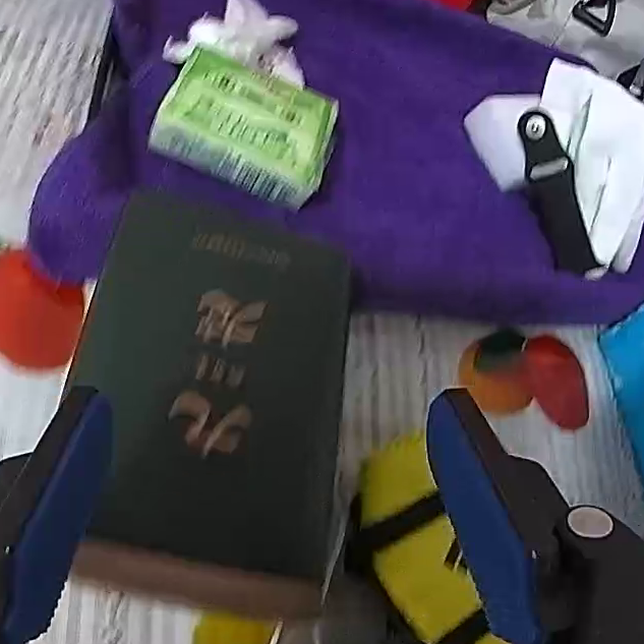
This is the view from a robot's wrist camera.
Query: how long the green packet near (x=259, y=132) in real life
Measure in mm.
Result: close to 75mm
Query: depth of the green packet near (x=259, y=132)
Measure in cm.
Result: The depth is 26.1cm.
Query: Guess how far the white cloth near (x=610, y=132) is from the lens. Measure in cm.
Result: Close to 30.8cm.
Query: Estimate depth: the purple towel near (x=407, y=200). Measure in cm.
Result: About 31.0cm.
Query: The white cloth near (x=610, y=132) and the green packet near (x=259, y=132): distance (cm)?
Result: About 20.0cm apart.
